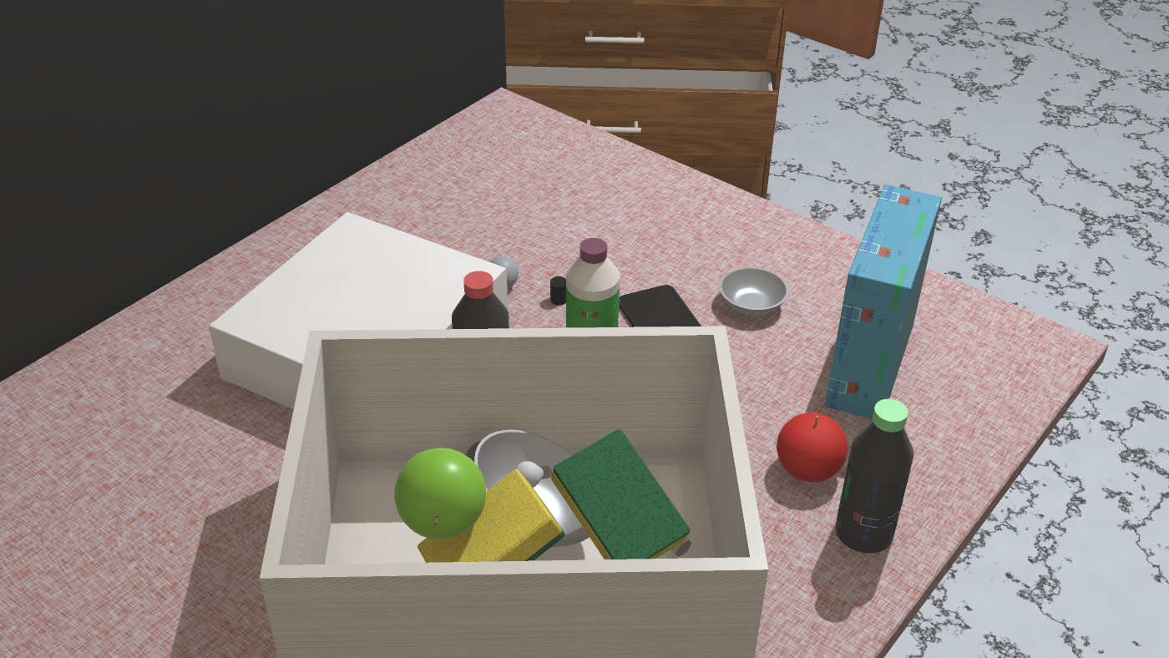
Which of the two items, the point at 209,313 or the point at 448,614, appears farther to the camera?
the point at 209,313

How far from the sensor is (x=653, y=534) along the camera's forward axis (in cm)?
115.4

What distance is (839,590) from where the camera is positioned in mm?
1230

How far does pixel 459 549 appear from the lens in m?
1.112

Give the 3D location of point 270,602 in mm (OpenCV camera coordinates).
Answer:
(-251, 218, 1039)

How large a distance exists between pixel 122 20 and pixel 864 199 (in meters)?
1.940

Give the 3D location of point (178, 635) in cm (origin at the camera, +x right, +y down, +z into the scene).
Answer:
(-36.9, 27.8, 118.2)

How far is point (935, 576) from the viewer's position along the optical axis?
124.6cm

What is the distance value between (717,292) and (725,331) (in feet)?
1.060

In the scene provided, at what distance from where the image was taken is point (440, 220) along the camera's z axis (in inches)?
66.21

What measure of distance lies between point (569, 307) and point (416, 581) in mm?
500

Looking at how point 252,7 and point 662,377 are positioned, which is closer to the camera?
point 662,377

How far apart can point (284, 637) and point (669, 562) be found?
1.058ft

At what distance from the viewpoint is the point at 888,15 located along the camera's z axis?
11.990 ft

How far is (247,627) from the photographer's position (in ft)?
3.905

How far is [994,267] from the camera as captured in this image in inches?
108.88

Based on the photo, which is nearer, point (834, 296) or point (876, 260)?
point (876, 260)
